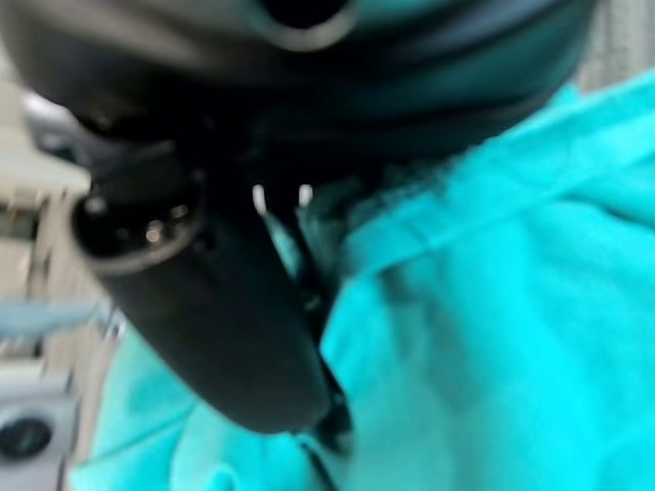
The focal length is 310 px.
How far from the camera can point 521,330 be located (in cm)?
7.1

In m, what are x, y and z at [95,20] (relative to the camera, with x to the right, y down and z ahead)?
(-0.031, -0.032, 0.041)

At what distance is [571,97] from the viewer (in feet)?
0.260

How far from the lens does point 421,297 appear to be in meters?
0.079

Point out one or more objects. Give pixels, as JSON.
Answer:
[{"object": "teal cloth", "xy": [490, 338]}]

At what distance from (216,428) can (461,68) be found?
9.9cm

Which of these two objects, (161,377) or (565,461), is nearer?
(565,461)

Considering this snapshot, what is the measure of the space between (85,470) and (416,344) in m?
0.099

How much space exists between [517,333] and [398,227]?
0.037 metres

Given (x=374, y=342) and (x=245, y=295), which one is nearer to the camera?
(x=245, y=295)

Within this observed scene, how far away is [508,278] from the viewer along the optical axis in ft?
0.245

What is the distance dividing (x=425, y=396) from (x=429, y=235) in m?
0.039

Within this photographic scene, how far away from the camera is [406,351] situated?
0.077 meters

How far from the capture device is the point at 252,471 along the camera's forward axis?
0.079 m

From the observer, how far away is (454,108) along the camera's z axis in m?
0.063

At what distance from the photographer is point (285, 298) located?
2.42 inches

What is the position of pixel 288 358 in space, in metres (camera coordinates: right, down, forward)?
(-0.008, 0.021, 0.064)
